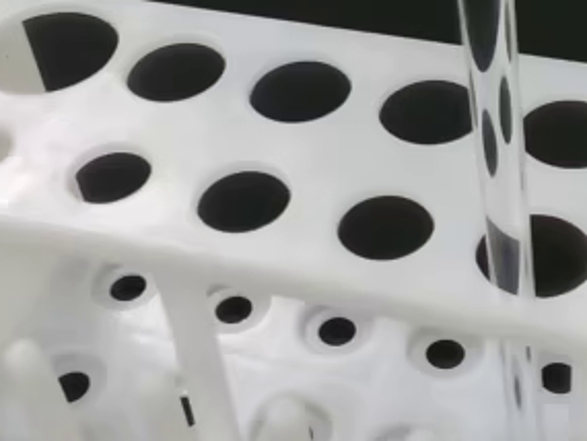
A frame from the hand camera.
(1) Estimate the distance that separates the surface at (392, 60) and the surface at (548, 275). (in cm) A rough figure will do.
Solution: Just about 6 centimetres.
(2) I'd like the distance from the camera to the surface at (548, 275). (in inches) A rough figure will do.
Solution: Close to 9 inches.
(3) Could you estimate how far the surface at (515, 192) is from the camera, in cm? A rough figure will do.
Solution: Estimated at 21 centimetres.
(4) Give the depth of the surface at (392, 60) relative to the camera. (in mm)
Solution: 265 millimetres.
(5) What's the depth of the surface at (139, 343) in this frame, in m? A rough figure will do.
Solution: It's about 0.33 metres away.
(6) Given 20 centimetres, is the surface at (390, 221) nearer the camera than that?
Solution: no
